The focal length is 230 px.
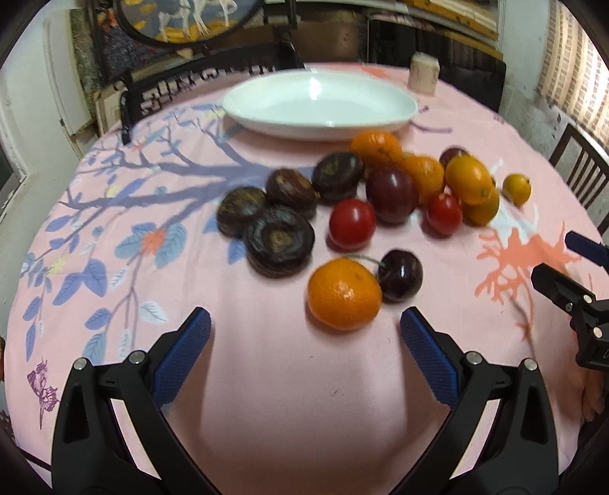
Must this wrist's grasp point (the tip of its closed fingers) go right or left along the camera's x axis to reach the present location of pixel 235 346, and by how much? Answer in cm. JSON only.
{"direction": "left", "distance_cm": 3.7}

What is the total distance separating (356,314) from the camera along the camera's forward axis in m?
0.103

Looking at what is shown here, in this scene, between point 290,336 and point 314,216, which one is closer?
point 290,336

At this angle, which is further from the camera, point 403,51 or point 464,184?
point 403,51

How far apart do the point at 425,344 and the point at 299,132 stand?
0.624 ft

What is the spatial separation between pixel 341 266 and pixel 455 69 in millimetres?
2250

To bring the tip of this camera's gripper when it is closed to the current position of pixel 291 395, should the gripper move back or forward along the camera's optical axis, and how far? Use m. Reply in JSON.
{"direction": "back", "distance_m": 0.032}

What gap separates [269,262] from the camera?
12.9 centimetres

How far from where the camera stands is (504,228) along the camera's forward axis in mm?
159

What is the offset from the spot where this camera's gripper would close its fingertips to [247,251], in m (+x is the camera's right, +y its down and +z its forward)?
(-0.032, -0.029, 0.001)

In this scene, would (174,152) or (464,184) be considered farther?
(174,152)

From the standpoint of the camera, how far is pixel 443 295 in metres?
0.128

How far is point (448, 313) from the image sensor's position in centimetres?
12.0

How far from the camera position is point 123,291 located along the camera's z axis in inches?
5.20

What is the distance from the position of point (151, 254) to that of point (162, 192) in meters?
0.076

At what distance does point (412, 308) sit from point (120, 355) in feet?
0.583

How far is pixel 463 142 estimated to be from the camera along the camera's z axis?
24.8 cm

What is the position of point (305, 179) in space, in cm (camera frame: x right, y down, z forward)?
(0.1, -4.4, 16.1)

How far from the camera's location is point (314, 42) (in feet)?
2.720

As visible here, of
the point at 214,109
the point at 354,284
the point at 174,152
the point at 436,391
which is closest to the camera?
the point at 436,391

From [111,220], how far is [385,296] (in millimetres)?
253

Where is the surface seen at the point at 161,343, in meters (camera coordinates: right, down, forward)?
(-0.057, 0.041, 0.074)

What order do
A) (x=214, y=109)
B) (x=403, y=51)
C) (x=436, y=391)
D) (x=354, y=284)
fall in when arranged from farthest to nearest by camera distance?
(x=403, y=51)
(x=214, y=109)
(x=354, y=284)
(x=436, y=391)

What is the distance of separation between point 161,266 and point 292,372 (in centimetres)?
11.5

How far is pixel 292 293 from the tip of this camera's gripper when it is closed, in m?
0.009

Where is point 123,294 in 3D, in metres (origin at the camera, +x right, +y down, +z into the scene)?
(-0.132, 0.039, 0.130)

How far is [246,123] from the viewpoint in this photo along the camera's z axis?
210 mm
